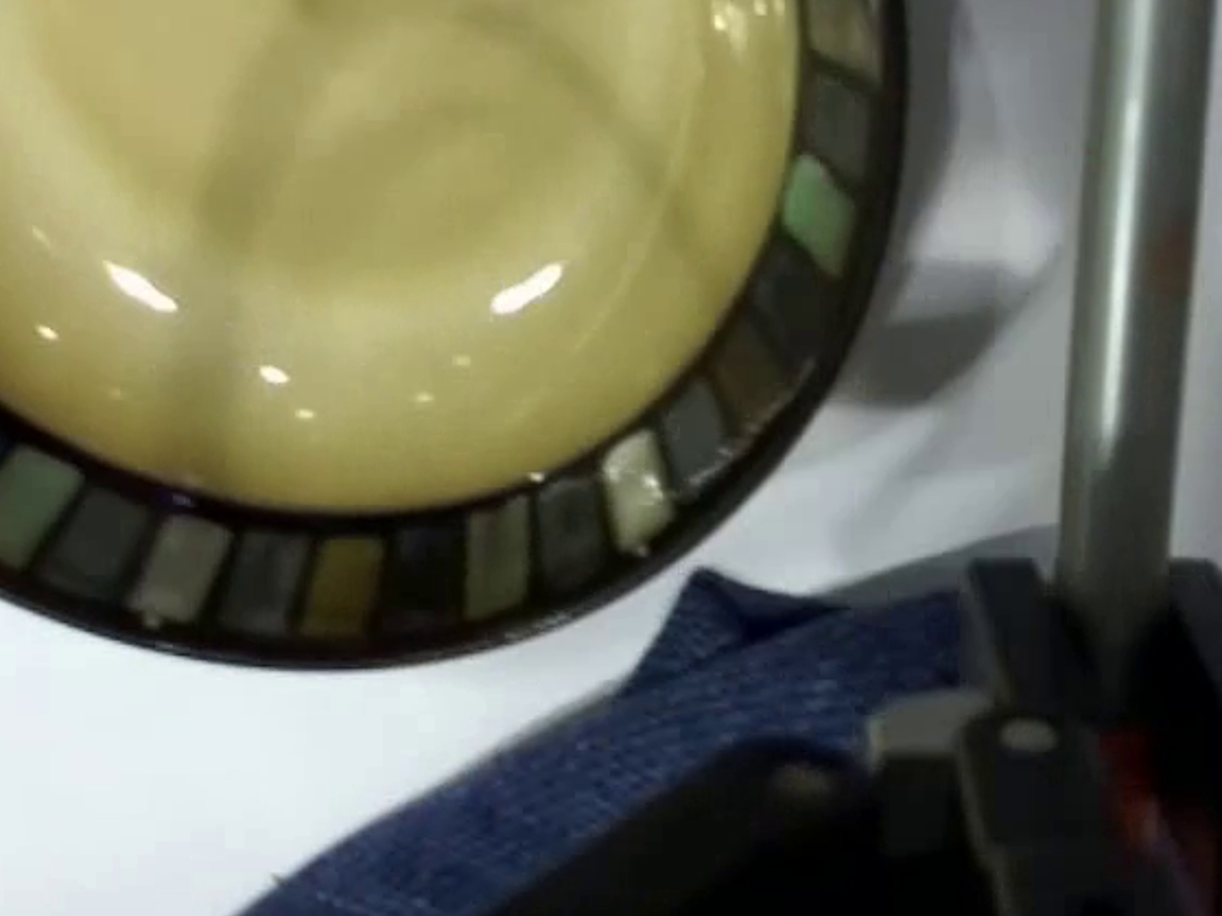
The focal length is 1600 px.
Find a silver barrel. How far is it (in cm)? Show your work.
Position in the image: (1135, 245)
Edges: (1075, 288), (1193, 298)
Size in the image = sqrt((1193 - 1075)**2 + (298 - 288)**2) = 118 px
Actual size ~ 1.1 cm
Distance from the camera = focal length * actual size / size in the image = 1600 * 1.1 / 118 = 14.9 cm
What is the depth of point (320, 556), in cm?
27.9
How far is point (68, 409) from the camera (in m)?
0.270
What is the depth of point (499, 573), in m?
0.274
